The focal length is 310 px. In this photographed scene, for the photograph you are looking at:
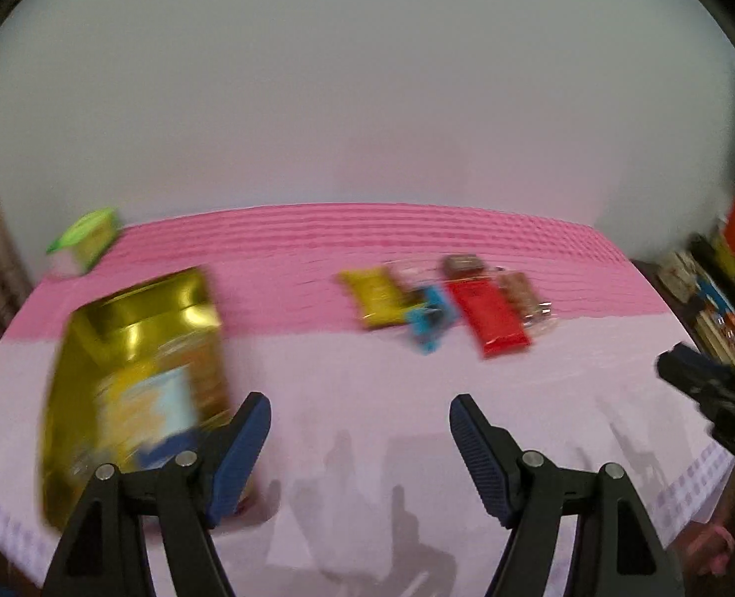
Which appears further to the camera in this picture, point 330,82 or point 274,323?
point 330,82

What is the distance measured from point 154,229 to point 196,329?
306 mm

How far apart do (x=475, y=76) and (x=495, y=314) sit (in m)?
0.389

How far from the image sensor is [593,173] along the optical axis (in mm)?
488

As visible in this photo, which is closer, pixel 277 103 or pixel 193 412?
pixel 193 412

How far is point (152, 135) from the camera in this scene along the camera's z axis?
0.370 meters

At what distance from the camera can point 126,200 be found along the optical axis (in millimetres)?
433

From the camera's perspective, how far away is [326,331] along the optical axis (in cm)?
28.3

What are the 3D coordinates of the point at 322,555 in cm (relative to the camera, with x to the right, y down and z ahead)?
(-2.6, 15.9, 13.8)

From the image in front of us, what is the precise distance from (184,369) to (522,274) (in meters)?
0.368

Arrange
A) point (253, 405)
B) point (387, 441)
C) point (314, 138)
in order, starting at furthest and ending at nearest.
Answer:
point (314, 138) > point (387, 441) > point (253, 405)

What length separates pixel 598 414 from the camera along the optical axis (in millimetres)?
216

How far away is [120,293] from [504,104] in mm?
611

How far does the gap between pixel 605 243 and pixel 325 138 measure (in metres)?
0.588

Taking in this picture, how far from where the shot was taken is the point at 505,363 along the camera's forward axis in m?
0.263

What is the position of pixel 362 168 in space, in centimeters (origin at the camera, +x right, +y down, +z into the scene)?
(-0.7, -21.6, 47.5)

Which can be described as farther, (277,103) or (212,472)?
(277,103)

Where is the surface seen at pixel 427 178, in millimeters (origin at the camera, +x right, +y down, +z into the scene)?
(105, -208, 495)

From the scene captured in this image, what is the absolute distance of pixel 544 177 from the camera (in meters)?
0.499

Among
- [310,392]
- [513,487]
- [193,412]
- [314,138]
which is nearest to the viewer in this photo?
[513,487]

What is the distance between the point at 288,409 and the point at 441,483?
0.418 feet

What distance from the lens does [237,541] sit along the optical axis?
13.7cm

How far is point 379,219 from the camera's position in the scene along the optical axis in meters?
0.467
